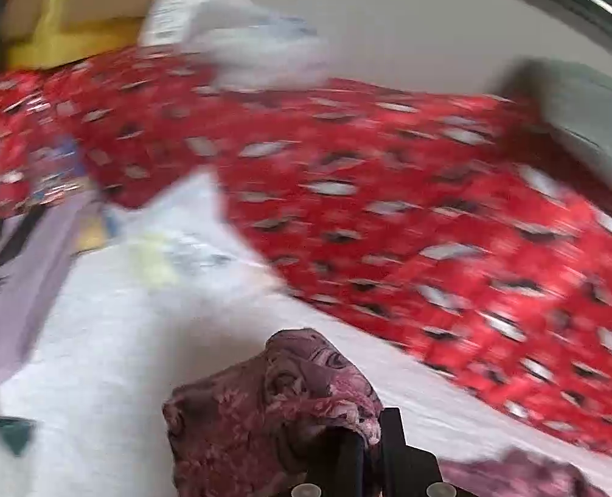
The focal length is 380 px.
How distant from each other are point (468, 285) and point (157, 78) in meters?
0.50

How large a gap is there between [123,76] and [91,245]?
10.35 inches

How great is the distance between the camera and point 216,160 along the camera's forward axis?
1.448 ft

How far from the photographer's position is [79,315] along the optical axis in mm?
370

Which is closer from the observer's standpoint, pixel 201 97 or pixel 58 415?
pixel 58 415

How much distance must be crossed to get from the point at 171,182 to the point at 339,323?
0.28 m

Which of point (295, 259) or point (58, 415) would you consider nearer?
point (58, 415)

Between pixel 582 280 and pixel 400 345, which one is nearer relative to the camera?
pixel 582 280

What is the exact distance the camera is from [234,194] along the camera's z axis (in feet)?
1.44

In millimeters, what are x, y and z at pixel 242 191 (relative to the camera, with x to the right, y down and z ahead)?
(-76, -68, 436)

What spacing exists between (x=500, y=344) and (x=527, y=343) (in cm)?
3.2

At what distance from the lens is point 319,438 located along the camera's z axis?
0.10m

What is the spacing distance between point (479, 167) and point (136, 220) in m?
0.42

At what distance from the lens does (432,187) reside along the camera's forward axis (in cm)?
35.8

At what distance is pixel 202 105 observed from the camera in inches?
17.49

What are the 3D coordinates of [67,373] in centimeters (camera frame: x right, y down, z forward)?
(-25.2, 11.2, 31.3)

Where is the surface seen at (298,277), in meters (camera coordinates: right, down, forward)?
(-0.009, 0.034, 0.444)

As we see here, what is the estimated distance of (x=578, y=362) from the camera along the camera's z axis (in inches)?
13.18

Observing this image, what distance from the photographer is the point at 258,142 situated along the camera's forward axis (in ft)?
1.40

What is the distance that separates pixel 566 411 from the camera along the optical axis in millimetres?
365

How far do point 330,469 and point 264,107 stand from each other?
1.368 ft
